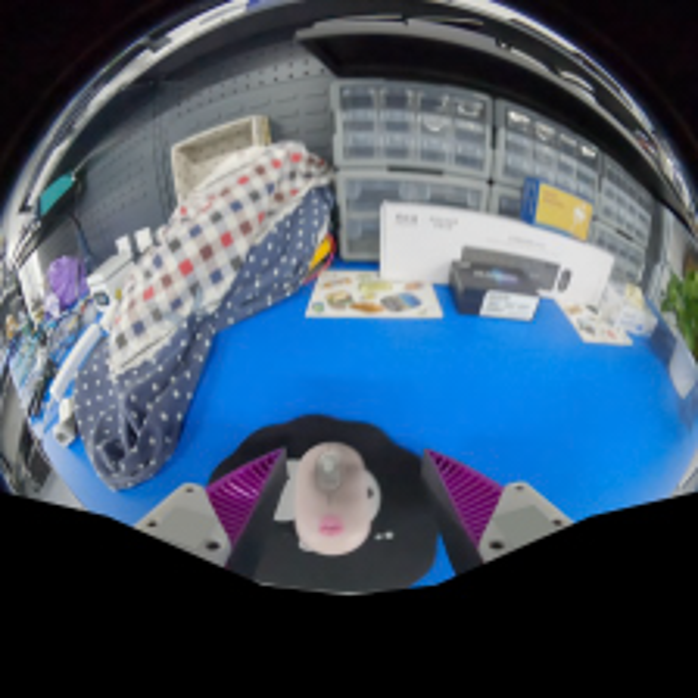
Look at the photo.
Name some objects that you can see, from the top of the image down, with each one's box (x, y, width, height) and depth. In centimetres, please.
- checkered cloth: [109, 143, 221, 231]; 32.8 cm
- polka dot cloth: [75, 187, 258, 302]; 22.3 cm
- black box: [449, 249, 90, 72]; 38.0 cm
- sticker sheet: [305, 271, 137, 50]; 46.0 cm
- black mat: [209, 414, 227, 178]; 17.3 cm
- mannequin head: [293, 442, 84, 113]; 19.1 cm

